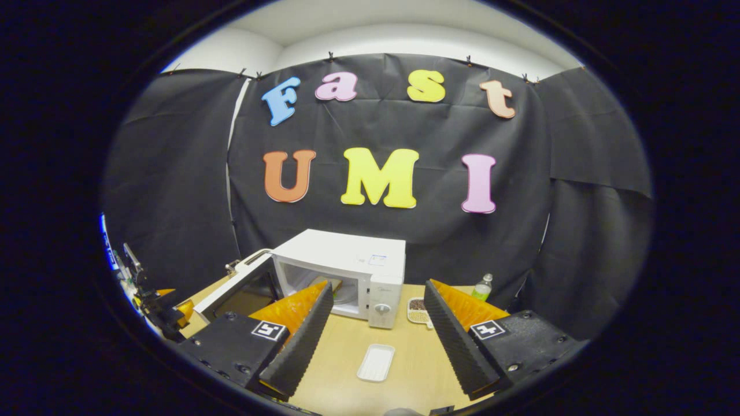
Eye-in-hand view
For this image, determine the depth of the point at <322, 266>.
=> about 49.0 centimeters
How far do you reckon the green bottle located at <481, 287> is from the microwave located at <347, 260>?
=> about 46.6 centimeters
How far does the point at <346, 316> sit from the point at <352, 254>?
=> about 25.7 centimeters
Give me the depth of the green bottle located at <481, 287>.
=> about 50.5 centimeters
